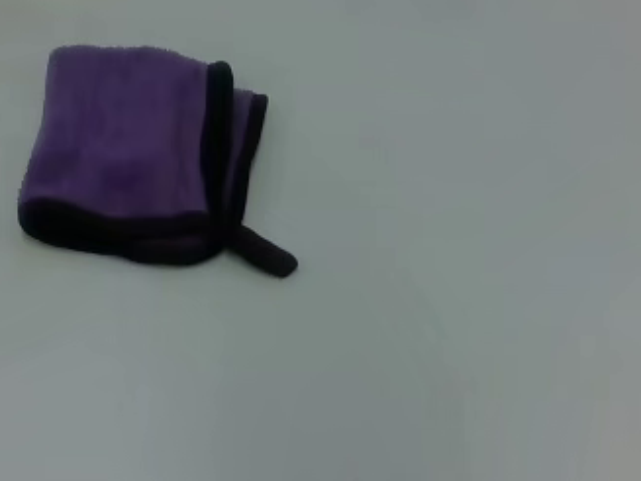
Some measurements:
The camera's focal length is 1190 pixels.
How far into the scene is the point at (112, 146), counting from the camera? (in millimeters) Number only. 567
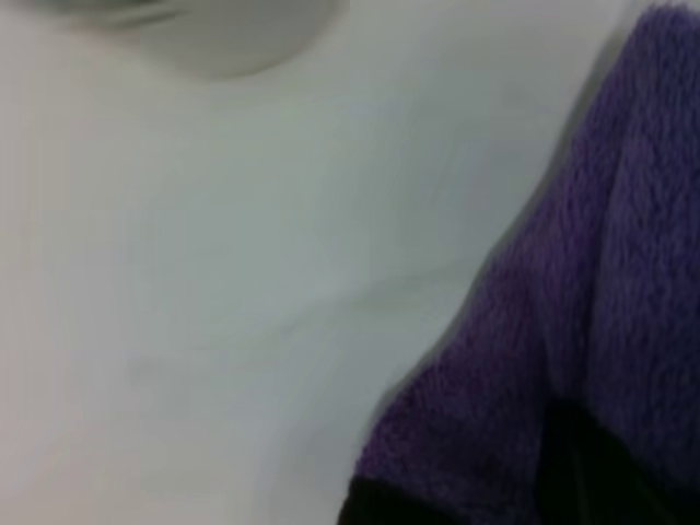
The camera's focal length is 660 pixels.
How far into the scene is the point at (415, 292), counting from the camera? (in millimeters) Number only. 139
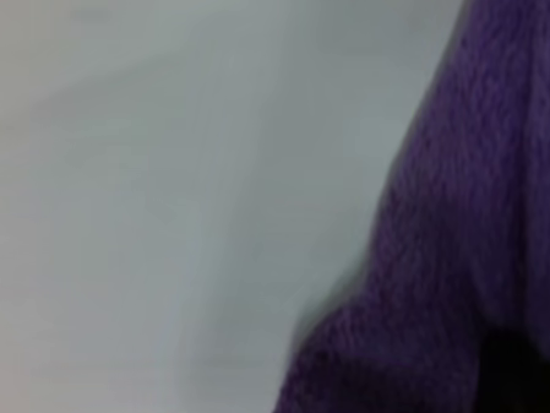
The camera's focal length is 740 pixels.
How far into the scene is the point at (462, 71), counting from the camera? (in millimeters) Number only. 122
